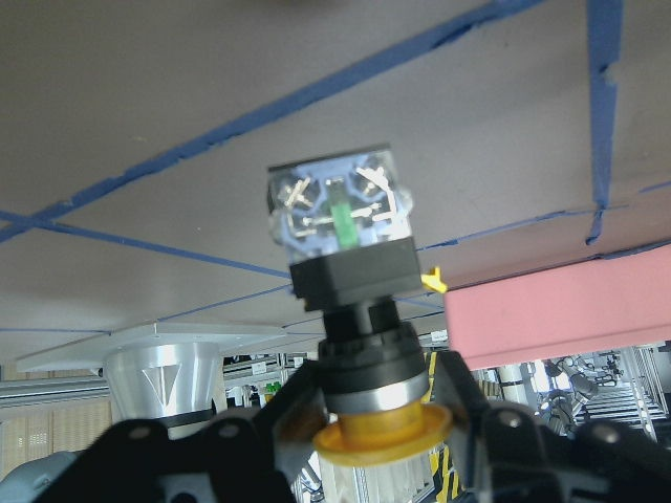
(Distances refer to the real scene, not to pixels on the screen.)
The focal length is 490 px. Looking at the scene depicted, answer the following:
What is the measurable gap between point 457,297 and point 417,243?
0.274 meters

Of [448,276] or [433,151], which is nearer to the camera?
[433,151]

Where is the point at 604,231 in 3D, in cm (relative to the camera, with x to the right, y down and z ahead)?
(22.9, -1.7, 43.0)

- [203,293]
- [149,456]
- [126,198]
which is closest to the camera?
[149,456]

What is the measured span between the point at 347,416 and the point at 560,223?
0.314 m

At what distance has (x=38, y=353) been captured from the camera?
585 millimetres

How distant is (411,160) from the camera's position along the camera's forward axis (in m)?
0.223

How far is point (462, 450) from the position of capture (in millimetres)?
116

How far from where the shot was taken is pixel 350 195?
12.1 cm

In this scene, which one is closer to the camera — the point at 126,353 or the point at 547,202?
the point at 547,202

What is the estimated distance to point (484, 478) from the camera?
8.3 centimetres

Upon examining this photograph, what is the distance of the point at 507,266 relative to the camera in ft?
1.737

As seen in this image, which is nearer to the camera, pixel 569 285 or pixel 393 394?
pixel 393 394

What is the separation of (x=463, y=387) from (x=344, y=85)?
3.90 inches

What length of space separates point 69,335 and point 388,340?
491 millimetres

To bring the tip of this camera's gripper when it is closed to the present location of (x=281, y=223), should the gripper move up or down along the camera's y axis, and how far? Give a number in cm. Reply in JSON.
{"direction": "up", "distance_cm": 4.5}

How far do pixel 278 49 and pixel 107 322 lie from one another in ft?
1.353

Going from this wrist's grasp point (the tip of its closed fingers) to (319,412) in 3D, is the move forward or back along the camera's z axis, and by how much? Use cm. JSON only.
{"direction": "back", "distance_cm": 3.5}

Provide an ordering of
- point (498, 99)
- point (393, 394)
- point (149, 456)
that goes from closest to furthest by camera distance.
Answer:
point (149, 456), point (393, 394), point (498, 99)

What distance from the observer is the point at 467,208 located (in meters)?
0.304

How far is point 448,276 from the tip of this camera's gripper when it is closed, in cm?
37.8

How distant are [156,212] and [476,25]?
165 millimetres

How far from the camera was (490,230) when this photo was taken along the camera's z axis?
0.367 meters

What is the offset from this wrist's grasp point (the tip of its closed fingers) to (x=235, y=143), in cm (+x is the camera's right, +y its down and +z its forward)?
(-5.2, -7.9, 2.4)

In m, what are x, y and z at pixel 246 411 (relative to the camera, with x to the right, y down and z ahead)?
(-0.022, 0.037, 0.113)

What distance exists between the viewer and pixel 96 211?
22.3cm

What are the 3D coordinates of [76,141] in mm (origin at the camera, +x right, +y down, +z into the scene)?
(-91, -37, 166)
